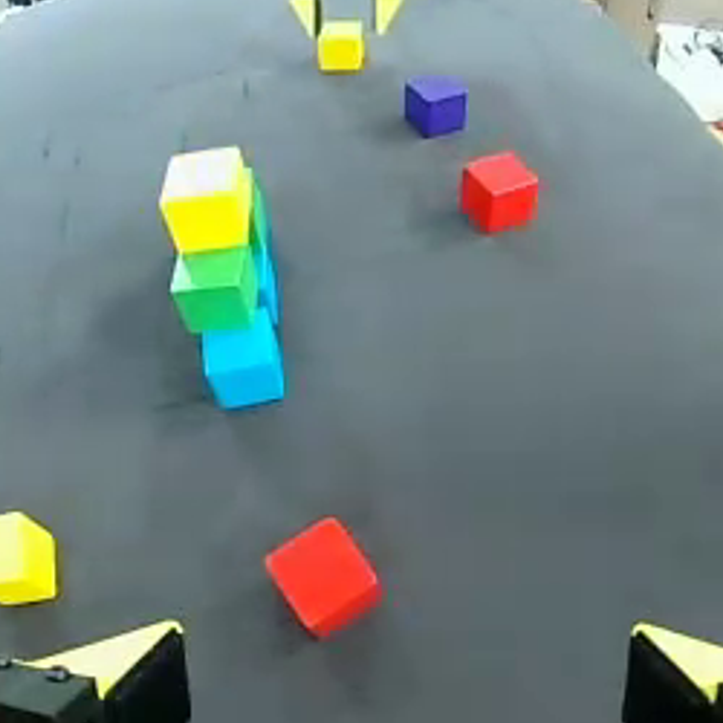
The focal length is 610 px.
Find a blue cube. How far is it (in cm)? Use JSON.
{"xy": [244, 368], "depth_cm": 24.8}
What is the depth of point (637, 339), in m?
0.291
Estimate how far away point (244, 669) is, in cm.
21.5
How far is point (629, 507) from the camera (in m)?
0.248
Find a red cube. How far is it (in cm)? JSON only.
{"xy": [322, 571], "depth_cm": 20.5}
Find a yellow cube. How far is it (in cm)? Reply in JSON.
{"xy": [7, 545], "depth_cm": 20.5}
